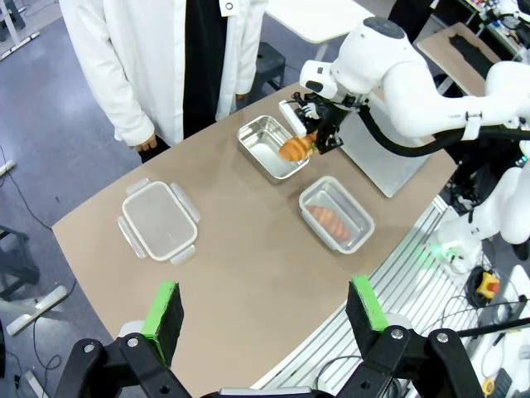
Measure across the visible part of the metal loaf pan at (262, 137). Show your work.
True span ≈ 18.4 cm
Edges: (250, 122), (293, 173)
Span in the image = √((293 − 250)² + (173 − 122)²) = 67 px
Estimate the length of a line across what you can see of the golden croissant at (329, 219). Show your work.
True span ≈ 12.2 cm
Edges: (316, 205), (348, 240)
Span in the image = √((348 − 316)² + (240 − 205)²) = 47 px
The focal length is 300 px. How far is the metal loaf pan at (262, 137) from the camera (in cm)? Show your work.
Depth = focal length × true span ÷ span in the image = 300 × 18.4 ÷ 67 = 82.4 cm
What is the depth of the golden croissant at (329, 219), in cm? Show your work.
Depth = focal length × true span ÷ span in the image = 300 × 12.2 ÷ 47 = 77.9 cm
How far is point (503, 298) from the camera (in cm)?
93.4
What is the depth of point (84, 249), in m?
0.632
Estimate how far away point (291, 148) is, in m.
0.661
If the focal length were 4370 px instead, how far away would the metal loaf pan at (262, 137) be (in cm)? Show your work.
Depth = focal length × true span ÷ span in the image = 4370 × 18.4 ÷ 67 = 1200.1 cm
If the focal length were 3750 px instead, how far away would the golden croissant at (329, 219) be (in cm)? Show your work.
Depth = focal length × true span ÷ span in the image = 3750 × 12.2 ÷ 47 = 973.4 cm
